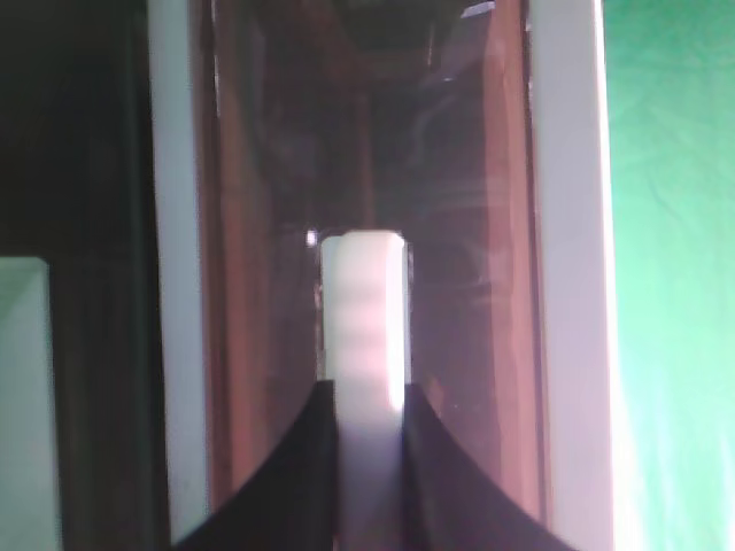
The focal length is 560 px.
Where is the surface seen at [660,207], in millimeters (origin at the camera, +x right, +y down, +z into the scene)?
(171, -28, 333)

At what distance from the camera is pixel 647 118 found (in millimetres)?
336

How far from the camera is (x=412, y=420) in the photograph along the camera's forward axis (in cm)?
9.7

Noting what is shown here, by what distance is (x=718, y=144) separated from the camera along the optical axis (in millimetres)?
325

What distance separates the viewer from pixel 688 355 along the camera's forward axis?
0.330m

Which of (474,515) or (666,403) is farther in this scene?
(666,403)

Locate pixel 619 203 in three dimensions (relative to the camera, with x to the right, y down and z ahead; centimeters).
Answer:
(14.9, -3.0, 33.9)

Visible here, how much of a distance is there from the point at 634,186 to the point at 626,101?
0.168 feet

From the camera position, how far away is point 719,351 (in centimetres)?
32.6

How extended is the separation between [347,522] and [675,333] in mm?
299

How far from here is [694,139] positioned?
32.9 cm

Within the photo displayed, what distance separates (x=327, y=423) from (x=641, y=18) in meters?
0.339

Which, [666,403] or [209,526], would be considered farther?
[666,403]

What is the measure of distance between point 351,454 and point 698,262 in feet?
0.993

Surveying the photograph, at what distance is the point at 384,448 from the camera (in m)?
0.096

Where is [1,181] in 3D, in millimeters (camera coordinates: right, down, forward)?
(-98, -19, 151)

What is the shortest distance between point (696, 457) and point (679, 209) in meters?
0.146

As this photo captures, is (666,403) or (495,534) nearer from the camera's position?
(495,534)

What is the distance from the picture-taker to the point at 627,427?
0.341m

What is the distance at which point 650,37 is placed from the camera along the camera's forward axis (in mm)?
336
